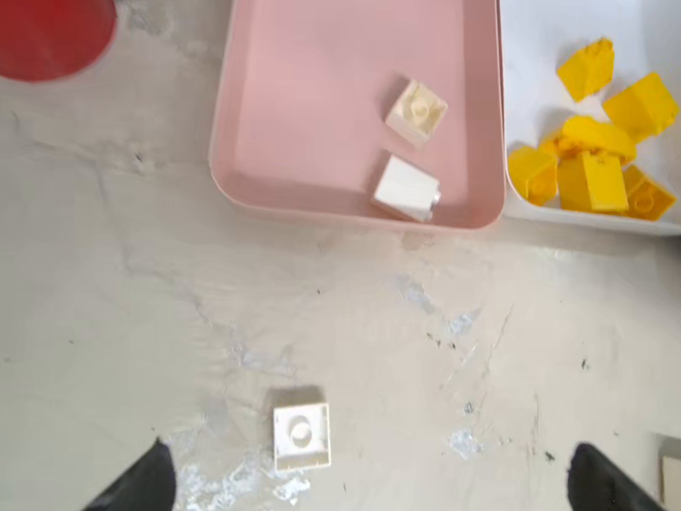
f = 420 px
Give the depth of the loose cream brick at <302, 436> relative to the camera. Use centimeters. The depth is 25 centimeters.
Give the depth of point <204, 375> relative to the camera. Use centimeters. The depth is 26 centimeters.
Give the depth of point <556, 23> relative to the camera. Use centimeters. The depth is 35 centimeters.
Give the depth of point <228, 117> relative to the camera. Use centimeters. The depth is 27 centimeters.
